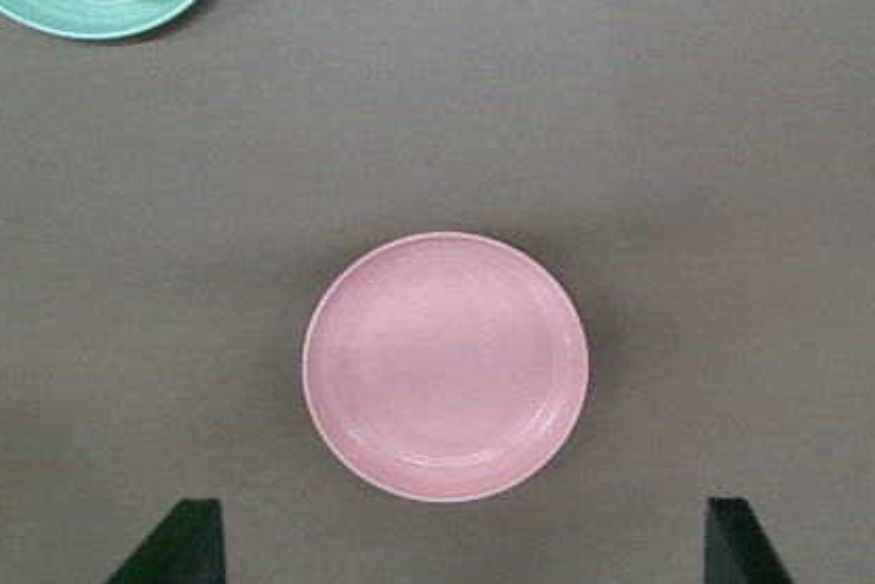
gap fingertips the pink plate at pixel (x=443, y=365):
43 centimeters.
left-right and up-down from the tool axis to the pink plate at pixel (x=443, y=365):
4 centimeters left and 9 centimeters down.
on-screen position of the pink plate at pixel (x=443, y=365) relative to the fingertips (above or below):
Above.
